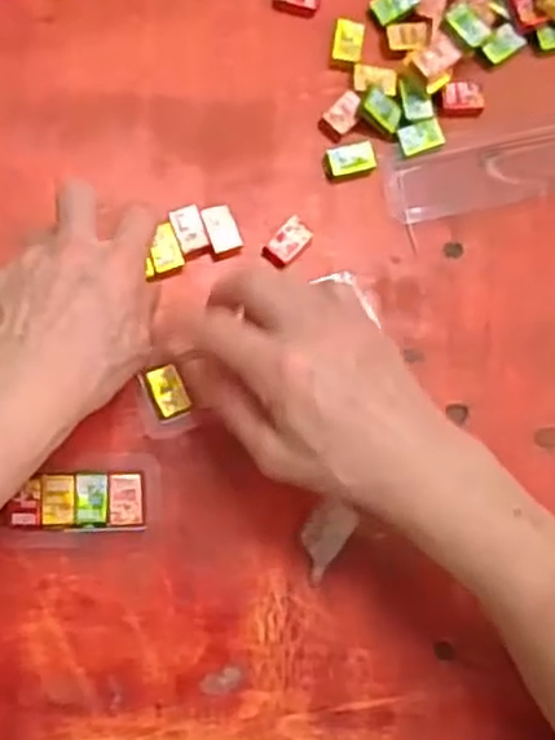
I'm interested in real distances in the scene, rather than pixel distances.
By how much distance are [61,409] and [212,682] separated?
168mm

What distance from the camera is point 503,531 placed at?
365 mm

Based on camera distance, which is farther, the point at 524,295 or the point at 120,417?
the point at 524,295

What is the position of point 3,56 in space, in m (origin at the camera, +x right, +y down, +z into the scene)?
(-0.155, -0.175, 0.453)

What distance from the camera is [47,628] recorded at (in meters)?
0.398

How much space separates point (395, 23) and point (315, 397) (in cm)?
27.0

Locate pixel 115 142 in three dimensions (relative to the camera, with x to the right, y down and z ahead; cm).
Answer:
(-9.3, -12.6, 45.9)

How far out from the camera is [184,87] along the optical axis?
18.73 inches

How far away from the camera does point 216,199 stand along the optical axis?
468 mm

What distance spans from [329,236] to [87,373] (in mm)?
179

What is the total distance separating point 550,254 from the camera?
1.623ft

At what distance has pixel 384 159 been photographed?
0.487m

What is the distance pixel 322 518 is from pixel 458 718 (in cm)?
12.2

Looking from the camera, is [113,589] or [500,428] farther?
[500,428]

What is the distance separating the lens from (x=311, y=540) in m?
0.435

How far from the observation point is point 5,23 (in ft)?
1.504

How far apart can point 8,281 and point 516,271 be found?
285 mm

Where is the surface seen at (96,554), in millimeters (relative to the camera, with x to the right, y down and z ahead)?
(-95, 96, 409)

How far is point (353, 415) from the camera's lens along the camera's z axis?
358mm

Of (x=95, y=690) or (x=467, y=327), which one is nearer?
(x=95, y=690)

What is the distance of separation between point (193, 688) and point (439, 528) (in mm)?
153
